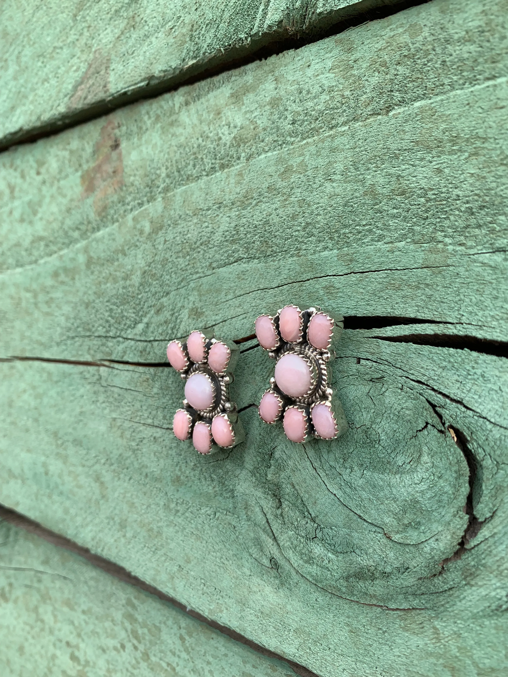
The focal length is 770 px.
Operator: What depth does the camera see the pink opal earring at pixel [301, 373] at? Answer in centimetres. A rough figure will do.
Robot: 15
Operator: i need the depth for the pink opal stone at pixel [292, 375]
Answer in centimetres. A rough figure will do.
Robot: 15
